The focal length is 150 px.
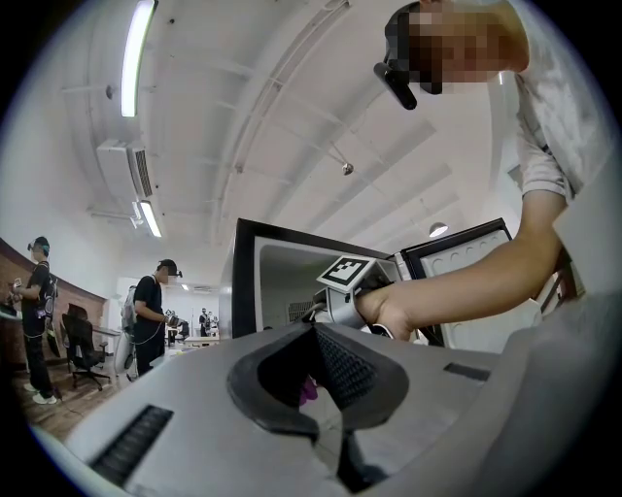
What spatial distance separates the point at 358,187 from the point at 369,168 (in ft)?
1.81

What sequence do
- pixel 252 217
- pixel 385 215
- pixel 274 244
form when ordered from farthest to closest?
pixel 385 215
pixel 252 217
pixel 274 244

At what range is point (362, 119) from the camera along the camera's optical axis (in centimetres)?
190.7

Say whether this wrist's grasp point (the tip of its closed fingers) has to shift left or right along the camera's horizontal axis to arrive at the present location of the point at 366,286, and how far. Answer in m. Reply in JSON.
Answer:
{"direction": "right", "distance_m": 0.063}

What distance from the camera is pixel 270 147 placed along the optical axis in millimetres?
2184

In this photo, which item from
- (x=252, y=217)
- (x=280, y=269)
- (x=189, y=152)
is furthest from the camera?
(x=252, y=217)

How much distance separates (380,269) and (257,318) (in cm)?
16.4

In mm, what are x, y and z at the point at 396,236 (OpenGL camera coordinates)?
(2983, 408, -4791)

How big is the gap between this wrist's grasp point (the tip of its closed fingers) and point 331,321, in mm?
57

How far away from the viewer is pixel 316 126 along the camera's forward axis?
6.581 feet

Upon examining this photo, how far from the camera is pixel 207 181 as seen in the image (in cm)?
235.7

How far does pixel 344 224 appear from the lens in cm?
446.1

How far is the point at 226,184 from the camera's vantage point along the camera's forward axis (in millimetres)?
2525

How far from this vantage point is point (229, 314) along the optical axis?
12.4 cm

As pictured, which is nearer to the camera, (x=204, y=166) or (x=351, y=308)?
(x=351, y=308)

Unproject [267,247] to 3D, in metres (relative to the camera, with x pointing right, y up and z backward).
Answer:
(-0.055, 0.001, -0.179)

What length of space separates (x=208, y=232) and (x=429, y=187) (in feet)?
20.74

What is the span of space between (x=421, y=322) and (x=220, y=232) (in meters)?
4.56

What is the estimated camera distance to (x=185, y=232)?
3.43m

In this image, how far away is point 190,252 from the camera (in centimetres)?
398.8

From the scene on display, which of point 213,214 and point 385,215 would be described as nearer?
point 213,214

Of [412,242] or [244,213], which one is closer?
[244,213]

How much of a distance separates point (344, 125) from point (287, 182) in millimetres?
1539

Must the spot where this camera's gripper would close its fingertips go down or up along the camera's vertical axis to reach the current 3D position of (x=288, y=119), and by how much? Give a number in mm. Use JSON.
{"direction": "up", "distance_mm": 2040}

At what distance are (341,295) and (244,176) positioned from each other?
3140 mm

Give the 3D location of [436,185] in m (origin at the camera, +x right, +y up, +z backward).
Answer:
(3.421, 1.705, -3.128)

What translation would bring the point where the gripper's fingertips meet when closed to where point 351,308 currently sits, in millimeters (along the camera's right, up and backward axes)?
(33, -10, -34)
